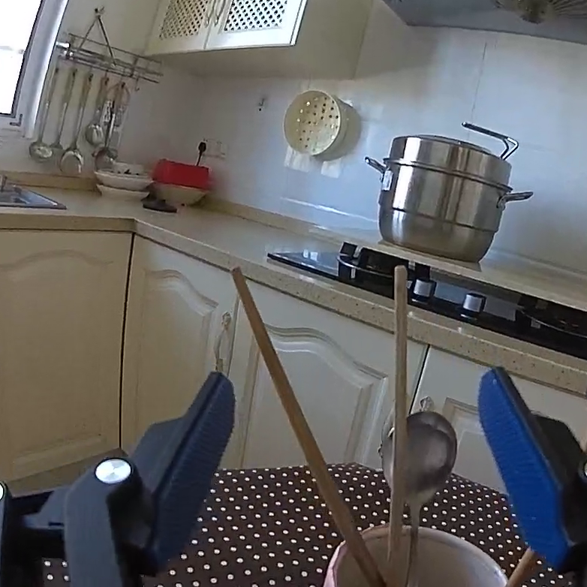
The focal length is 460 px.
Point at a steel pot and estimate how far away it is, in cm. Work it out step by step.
Location: (444, 191)
Edges: (378, 211), (507, 185)
Size in pixels = sqrt((507 - 378)^2 + (211 - 185)^2) = 132 px
Actual size: about 29.6 cm
Depth = focal length * actual size / size in pixels = 460 * 29.6 / 132 = 103.2 cm
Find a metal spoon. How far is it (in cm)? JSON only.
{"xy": [431, 448], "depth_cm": 20.4}
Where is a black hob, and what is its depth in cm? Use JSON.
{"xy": [544, 323], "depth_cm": 85.7}
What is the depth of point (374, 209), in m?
1.452
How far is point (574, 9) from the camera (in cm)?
94.5
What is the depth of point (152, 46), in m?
1.535
